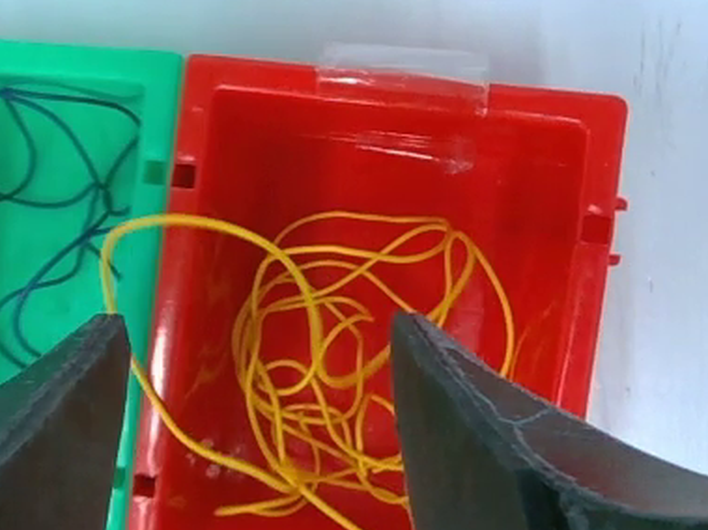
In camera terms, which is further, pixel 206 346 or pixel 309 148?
pixel 309 148

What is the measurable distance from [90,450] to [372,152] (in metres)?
0.189

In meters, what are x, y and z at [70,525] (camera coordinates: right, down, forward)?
(-0.041, 0.038, 0.114)

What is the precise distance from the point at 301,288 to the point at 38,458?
185mm

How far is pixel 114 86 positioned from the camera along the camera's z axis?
0.234 meters

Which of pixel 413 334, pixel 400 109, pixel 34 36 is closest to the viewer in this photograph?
pixel 413 334

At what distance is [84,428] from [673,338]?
0.748 ft

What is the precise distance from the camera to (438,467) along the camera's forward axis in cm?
12.5

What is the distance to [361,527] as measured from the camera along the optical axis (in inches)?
11.07

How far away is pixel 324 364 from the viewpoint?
29.6 centimetres

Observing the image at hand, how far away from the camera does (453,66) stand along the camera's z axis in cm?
21.7

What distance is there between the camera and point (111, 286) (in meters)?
0.237

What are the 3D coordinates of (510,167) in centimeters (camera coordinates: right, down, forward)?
(5.0, -3.2, 26.9)

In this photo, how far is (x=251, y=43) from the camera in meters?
0.303

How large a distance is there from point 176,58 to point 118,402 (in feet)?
0.385

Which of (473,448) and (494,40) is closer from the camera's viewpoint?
(473,448)

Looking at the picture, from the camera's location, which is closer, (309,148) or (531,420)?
(531,420)

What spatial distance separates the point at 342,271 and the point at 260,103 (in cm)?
8.4

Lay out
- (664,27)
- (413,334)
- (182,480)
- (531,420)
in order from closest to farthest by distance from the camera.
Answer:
1. (531,420)
2. (413,334)
3. (182,480)
4. (664,27)

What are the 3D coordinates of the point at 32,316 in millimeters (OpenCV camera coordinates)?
(-127, 20, 309)

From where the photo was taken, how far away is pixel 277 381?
29.6 cm

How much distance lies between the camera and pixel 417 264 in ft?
0.963

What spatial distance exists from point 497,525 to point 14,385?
0.062 m
